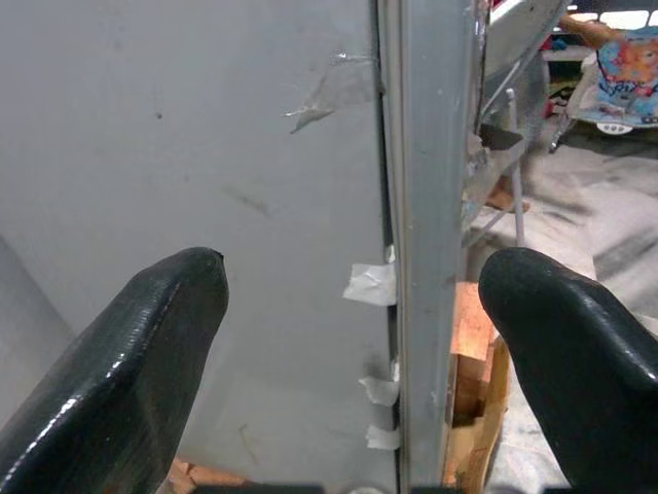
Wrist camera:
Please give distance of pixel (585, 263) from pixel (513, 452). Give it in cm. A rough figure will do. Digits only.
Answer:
64
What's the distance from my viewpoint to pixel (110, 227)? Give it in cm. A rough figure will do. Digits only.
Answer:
34
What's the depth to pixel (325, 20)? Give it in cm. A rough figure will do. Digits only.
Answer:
19
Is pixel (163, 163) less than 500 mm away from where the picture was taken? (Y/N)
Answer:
Y
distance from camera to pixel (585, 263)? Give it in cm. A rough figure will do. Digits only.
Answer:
119
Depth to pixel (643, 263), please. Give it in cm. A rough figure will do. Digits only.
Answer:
117
